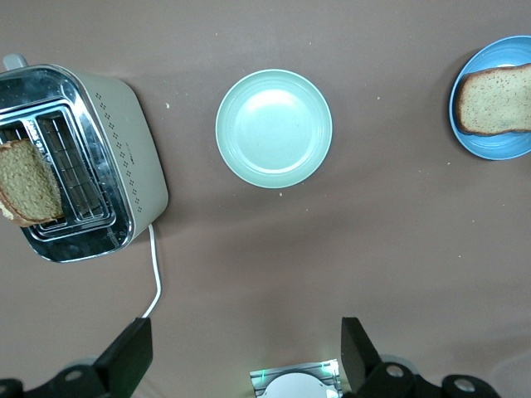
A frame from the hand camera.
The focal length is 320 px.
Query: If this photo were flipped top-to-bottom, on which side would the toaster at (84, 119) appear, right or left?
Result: left
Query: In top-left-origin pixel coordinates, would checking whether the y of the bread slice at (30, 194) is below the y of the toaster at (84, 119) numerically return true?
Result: no
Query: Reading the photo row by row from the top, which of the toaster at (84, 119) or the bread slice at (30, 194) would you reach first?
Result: the toaster
